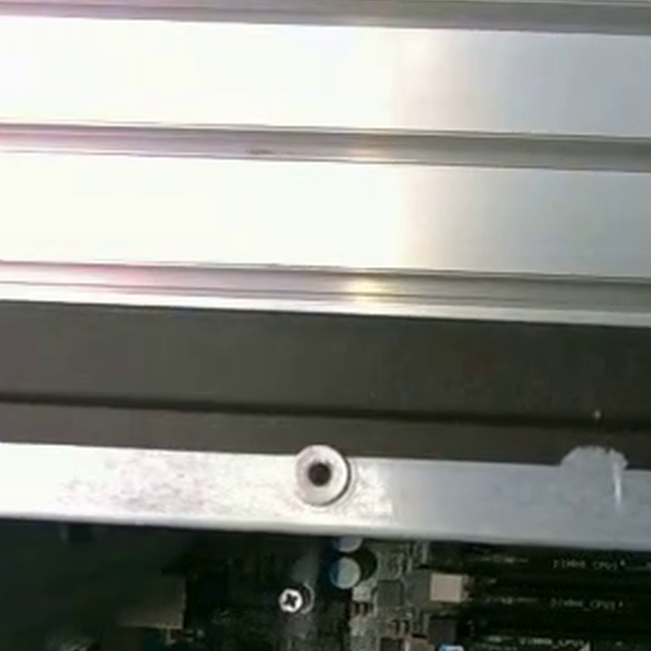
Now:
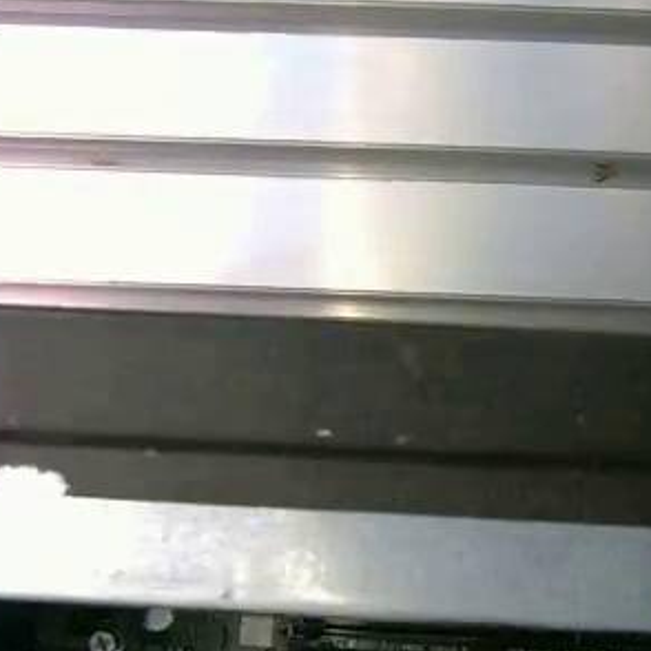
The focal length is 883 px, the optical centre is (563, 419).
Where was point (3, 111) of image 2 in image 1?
[165, 103]
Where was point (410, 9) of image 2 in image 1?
[549, 5]
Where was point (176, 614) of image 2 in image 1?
[361, 572]
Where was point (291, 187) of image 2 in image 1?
[437, 174]
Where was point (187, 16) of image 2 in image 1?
[336, 11]
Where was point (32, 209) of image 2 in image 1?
[194, 196]
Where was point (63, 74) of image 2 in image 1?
[220, 67]
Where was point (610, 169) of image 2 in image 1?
out of view
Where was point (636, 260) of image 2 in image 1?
out of view
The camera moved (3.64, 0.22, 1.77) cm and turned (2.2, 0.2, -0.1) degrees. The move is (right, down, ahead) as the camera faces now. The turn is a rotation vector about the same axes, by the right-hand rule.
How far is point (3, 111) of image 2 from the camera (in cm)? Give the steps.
In image 1: (165, 103)
Lens distortion: too large to triangulate
Estimated depth ≈ 23.5 cm
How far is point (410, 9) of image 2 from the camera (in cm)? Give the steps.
In image 1: (549, 5)
Lens distortion: small
Corrected for the turn = (549, 5) rotated by (-2.2, -0.2, 0.1) degrees = (547, 46)
Disparity in x = 547 - 410 = 137 px
Pixels from centre = 547 - 563 = -16 px
Depth = (focal length * move right - pixels from centre * move ahead) / disparity = (883 * 3.64 - (-16) * 1.77) / 137 = (3214.12 - (-28.32)) / 137 = 3242.44 / 137 = 23.7 cm
